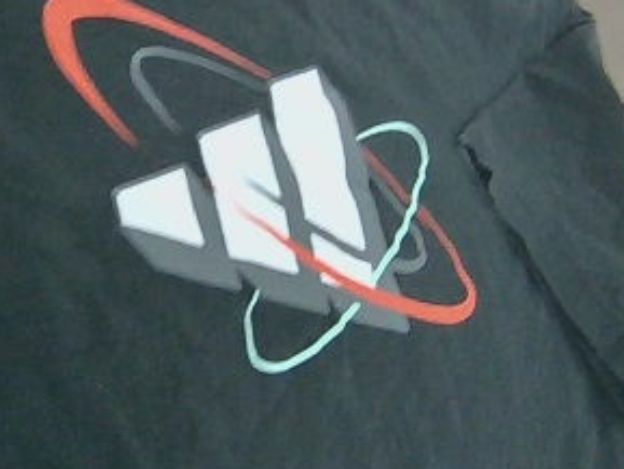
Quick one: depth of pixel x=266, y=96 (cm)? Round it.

43 cm from the camera.

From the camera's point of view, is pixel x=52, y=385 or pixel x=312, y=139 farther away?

Pixel x=312, y=139 is more distant.

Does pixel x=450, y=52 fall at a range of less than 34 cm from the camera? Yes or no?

No.

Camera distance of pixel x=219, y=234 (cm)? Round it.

It's roughly 39 cm from the lens.

